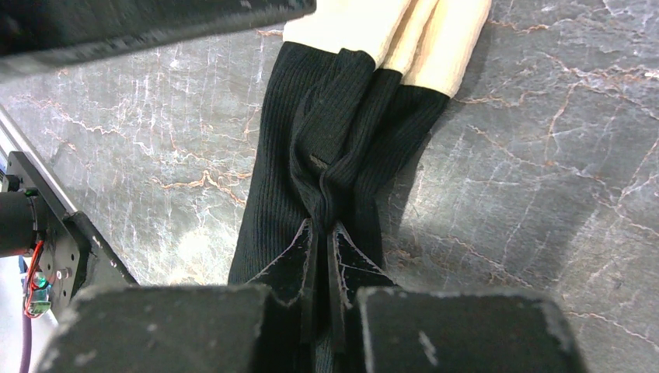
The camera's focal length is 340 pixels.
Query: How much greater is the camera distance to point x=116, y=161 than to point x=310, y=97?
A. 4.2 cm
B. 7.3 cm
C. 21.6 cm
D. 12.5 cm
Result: D
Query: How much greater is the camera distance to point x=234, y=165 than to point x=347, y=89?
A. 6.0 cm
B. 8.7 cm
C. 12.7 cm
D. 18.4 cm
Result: A
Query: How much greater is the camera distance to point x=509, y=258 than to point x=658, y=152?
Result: 2.1 cm
